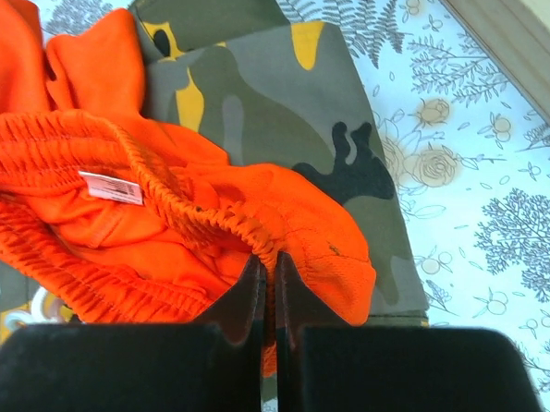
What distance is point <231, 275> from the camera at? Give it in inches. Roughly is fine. ~7 inches.
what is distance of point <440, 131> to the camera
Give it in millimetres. ~250 millimetres.
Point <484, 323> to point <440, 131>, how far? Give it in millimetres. ~131 millimetres.
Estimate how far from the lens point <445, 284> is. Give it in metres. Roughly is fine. ~0.24 metres.
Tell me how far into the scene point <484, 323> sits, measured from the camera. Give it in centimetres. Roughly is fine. ~23 centimetres.
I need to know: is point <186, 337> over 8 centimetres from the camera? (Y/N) N.
